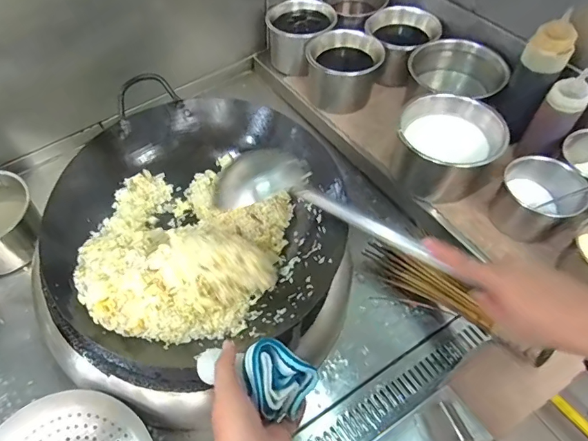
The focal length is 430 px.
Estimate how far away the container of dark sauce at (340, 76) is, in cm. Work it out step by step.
Edge pixels: (343, 28), (343, 114)
True span ≈ 18.2 cm
Apparent span = 114 - 28 = 86 px
Distance from the camera = focal length × true span / apparent span = 430 × 18.2 / 86 = 91.0 cm
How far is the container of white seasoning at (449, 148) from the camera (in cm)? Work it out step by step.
Edge pixels: (394, 149), (507, 148)
True span ≈ 20.1 cm
Apparent span = √((507 - 394)² + (149 - 148)²) = 113 px
Distance from the camera = focal length × true span / apparent span = 430 × 20.1 / 113 = 76.5 cm
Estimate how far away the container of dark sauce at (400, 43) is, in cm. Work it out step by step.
Edge pixels: (401, 5), (401, 86)
True span ≈ 18.1 cm
Apparent span = 86 - 5 = 81 px
Distance from the camera = focal length × true span / apparent span = 430 × 18.1 / 81 = 96.1 cm
